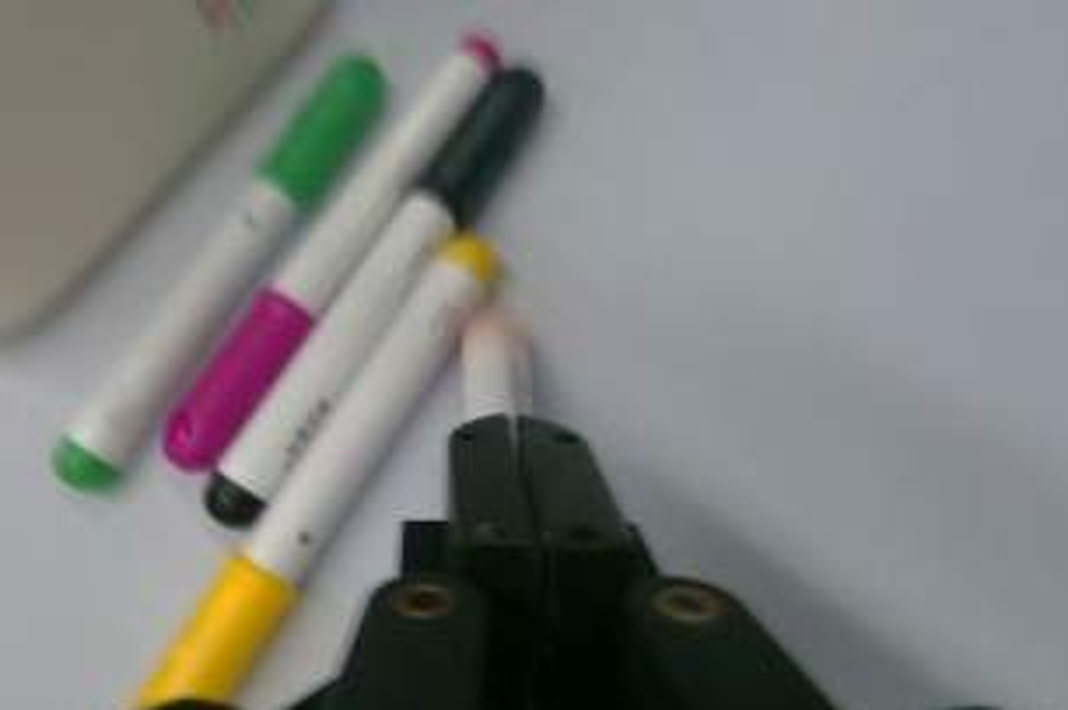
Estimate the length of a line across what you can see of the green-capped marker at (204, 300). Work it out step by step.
True size ~ 13.4 cm
Endpoints: (73, 484), (372, 65)
Size in pixels = sqrt((372 - 73)**2 + (484 - 65)**2) = 515 px
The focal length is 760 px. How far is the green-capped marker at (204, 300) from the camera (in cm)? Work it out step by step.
Distance = focal length * true size / size in pixels = 760 * 13.4 / 515 = 19.8 cm
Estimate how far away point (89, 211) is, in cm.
19.7
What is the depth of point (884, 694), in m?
0.142
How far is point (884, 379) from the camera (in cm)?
16.2
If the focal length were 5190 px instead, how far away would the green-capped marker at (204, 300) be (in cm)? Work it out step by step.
Distance = focal length * true size / size in pixels = 5190 * 13.4 / 515 = 135.0 cm
